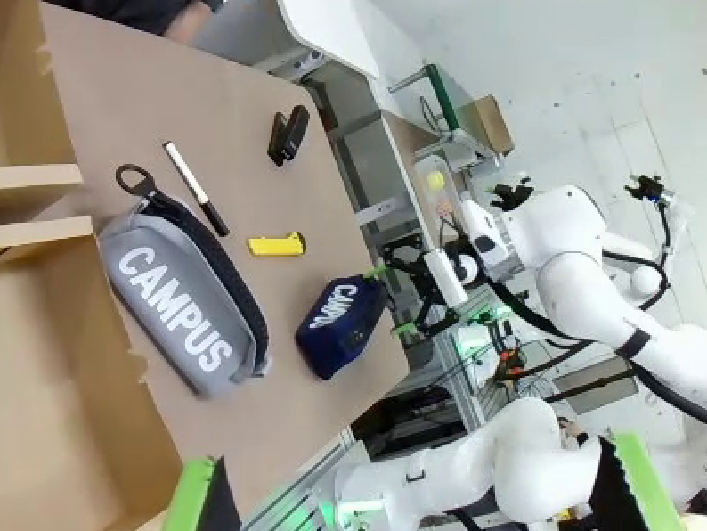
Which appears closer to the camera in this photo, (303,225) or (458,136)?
(303,225)

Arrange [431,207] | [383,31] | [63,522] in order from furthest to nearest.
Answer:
[383,31] > [431,207] > [63,522]

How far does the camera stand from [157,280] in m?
0.62

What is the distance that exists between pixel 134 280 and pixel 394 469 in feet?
2.09

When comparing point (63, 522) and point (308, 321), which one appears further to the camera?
point (308, 321)

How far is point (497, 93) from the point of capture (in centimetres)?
335.3

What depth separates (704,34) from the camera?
287.8cm

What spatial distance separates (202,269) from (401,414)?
203.2 centimetres

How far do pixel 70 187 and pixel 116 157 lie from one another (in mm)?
211

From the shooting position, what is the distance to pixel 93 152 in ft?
2.07

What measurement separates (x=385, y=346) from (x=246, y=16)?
6.381ft

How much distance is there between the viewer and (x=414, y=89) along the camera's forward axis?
2186 millimetres

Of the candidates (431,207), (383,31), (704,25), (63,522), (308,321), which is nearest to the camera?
(63,522)

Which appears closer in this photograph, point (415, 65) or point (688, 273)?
point (415, 65)

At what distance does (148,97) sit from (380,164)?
253.1 centimetres

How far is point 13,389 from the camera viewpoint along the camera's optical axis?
45.2 centimetres

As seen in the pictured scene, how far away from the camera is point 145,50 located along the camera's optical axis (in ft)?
2.53

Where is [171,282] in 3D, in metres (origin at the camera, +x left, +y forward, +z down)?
(0.181, 0.625, 0.016)

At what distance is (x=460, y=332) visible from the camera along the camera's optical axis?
2004 millimetres

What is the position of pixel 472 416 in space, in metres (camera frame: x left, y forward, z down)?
(-0.377, 1.981, 0.475)

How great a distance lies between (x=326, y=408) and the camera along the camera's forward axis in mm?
885

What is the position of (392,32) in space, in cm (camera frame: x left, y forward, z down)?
(-15.0, 246.8, -93.0)

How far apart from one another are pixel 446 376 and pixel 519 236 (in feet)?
3.93
